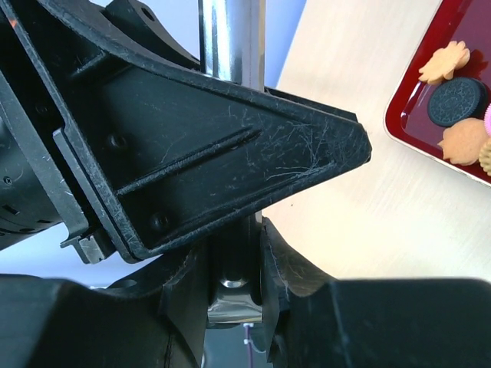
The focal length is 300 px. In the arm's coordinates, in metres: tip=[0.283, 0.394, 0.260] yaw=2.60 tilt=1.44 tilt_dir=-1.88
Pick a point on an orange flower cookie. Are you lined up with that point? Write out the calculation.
Orange flower cookie: at (453, 57)
Where the gripper would land if lowered straight down: (487, 261)
Offset right in the picture ≈ 0.043 m, ignoring height (the point only appears left of the landing spot because of the viewpoint)
Offset up in the picture ≈ 0.171 m
Picture right, in the arm's axes = (cos(yaw), sin(yaw)) = (cos(2.60), sin(2.60)) = (-0.857, 0.516)
Picture up, in the arm's axes = (-sin(yaw), cos(yaw)) = (-0.516, -0.857)
Move = offset right × picture right + offset up × picture up = 0.043 × (-0.857, 0.516) + 0.171 × (-0.516, -0.857) = (-0.125, -0.124) m
New position = tip + move = (0.283, 0.394) + (-0.125, -0.124) = (0.158, 0.270) m
Length of the move = √((-0.125)² + (-0.124)²) = 0.176 m
Lined up (within 0.02 m)? 0.176 ≥ 0.02, so no
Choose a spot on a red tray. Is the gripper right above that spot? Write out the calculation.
Red tray: at (461, 19)
Where the gripper would land if lowered straight down: (487, 261)
Offset right in the picture ≈ 0.055 m, ignoring height (the point only appears left of the landing spot because of the viewpoint)
Offset up in the picture ≈ 0.216 m
Picture right, in the arm's axes = (cos(yaw), sin(yaw)) = (cos(2.60), sin(2.60)) = (-0.857, 0.516)
Picture up, in the arm's axes = (-sin(yaw), cos(yaw)) = (-0.516, -0.857)
Move = offset right × picture right + offset up × picture up = 0.055 × (-0.857, 0.516) + 0.216 × (-0.516, -0.857) = (-0.159, -0.157) m
New position = tip + move = (0.283, 0.394) + (-0.159, -0.157) = (0.124, 0.237) m
Length of the move = √((-0.159)² + (-0.157)²) = 0.223 m
Lined up (within 0.02 m)? 0.223 ≥ 0.02, so no
